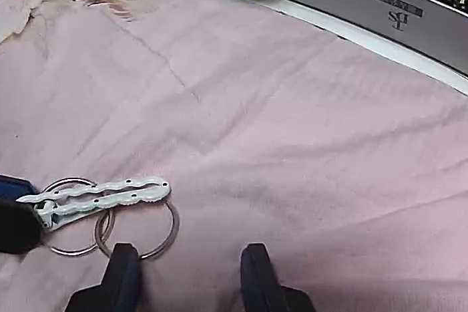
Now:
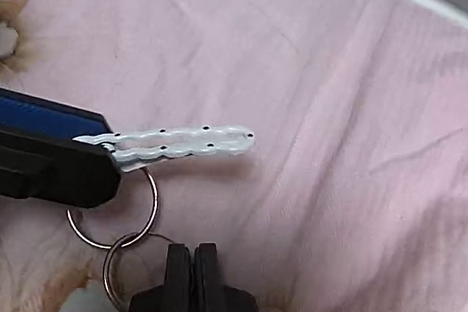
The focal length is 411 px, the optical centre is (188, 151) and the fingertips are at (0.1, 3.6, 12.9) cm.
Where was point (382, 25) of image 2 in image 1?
[326, 89]
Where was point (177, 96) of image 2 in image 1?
[92, 163]
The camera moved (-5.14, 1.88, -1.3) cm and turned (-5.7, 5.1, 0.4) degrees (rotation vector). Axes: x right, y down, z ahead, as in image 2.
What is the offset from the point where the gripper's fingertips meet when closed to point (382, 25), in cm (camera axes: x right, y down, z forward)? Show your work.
Same point in image 1: (326, 89)
Lens distortion: too large to triangulate
Estimated depth ≈ 17.5 cm
Right of the camera ≈ 9.4 cm
Down from the camera ≈ -6.1 cm
Offset = (right, down, depth) - fingertips = (9.4, -6.1, 17.5) - (0.1, 3.6, 12.9) = (9.3, -9.7, 4.6) cm
Between the fingers? no
